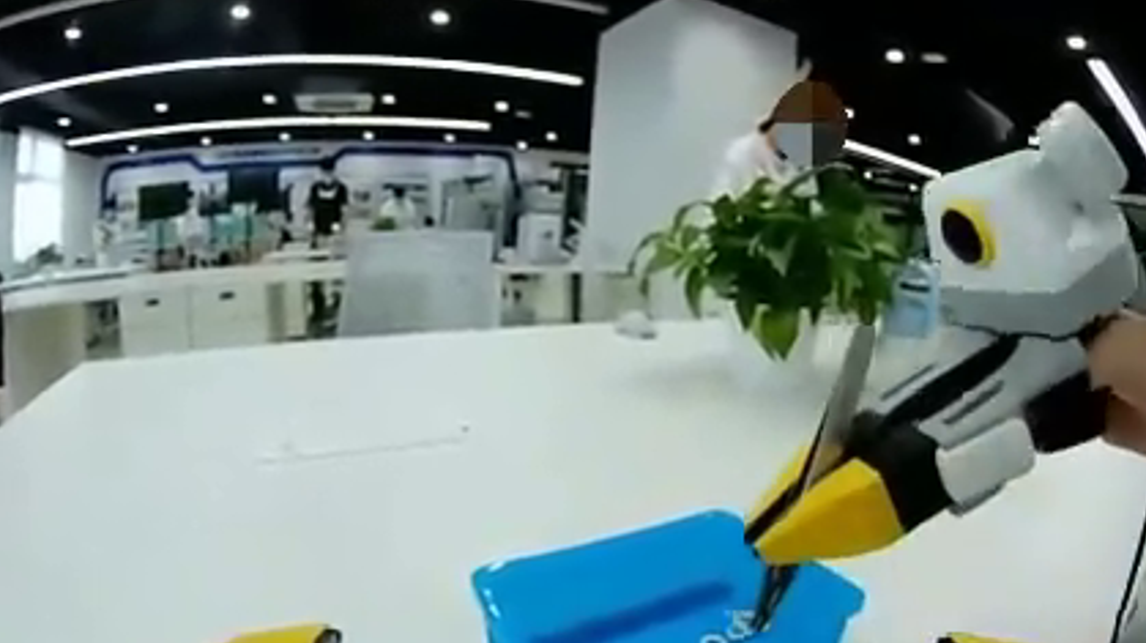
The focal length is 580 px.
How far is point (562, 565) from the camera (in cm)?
29.0
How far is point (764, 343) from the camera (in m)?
0.77
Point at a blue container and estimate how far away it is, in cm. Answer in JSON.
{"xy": [597, 625], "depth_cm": 30.1}
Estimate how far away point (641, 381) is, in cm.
84.9
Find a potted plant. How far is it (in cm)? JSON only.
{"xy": [797, 250], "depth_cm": 73.1}
